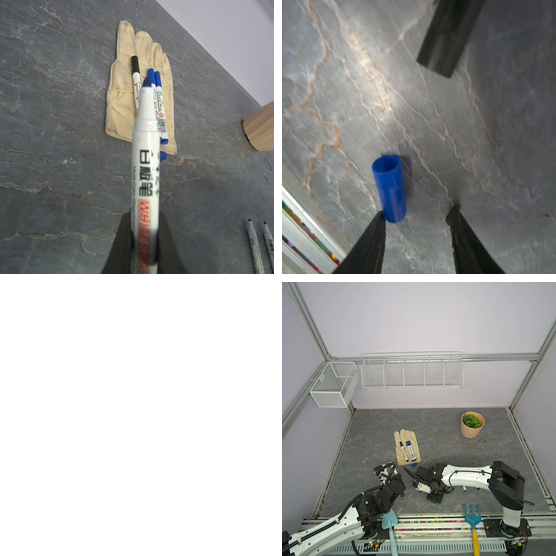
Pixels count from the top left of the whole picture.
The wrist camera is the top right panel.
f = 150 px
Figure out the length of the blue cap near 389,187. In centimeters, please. about 3.8 centimeters
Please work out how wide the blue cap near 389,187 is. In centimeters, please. about 1.4 centimeters
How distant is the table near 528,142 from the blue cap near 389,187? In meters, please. about 0.069 meters
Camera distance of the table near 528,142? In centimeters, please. about 7.1 centimeters
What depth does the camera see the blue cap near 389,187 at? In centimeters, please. about 7.7 centimeters
